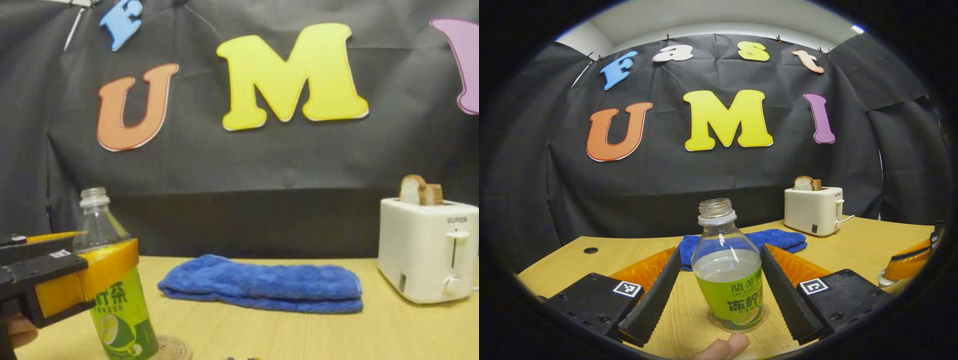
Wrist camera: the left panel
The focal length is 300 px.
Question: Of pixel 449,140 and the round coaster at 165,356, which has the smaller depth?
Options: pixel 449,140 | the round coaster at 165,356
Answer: the round coaster at 165,356

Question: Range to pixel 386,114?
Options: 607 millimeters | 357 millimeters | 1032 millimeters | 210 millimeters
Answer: 607 millimeters

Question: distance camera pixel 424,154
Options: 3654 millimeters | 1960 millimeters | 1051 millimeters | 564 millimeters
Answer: 564 millimeters

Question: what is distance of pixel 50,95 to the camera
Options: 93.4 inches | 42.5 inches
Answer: 42.5 inches

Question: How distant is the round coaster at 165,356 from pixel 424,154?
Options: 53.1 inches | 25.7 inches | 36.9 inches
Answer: 25.7 inches

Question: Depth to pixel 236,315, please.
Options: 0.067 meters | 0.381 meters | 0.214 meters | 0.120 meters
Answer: 0.381 meters

